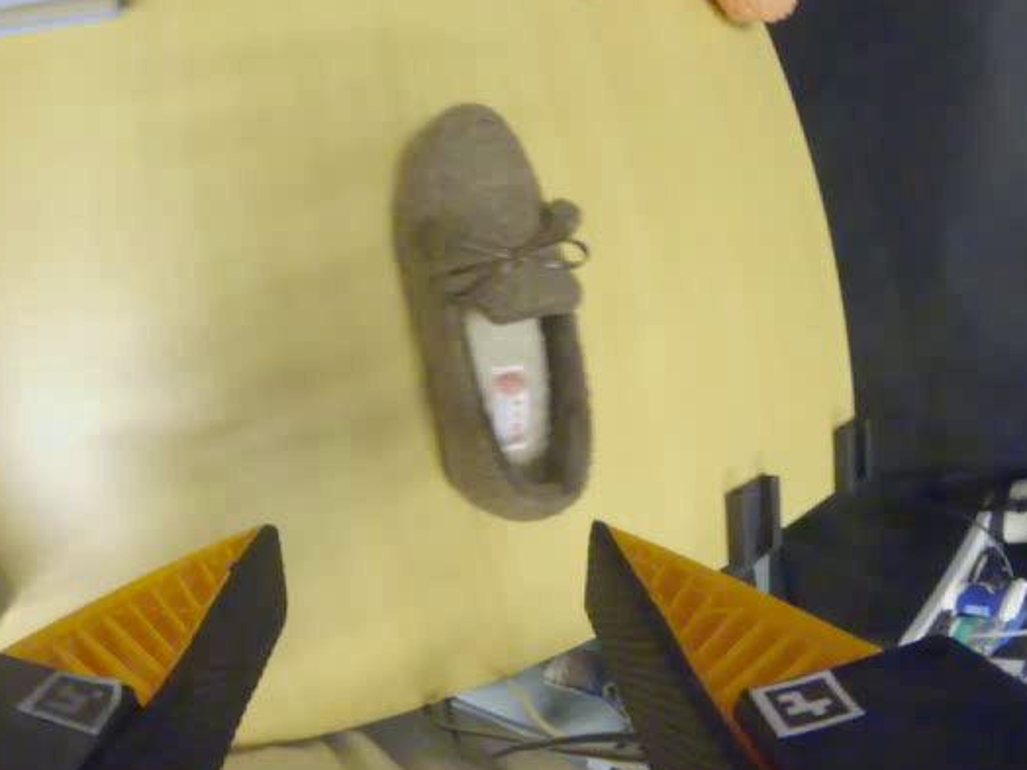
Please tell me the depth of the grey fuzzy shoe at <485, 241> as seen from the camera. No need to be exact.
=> 30cm
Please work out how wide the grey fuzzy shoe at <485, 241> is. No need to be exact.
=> 8cm
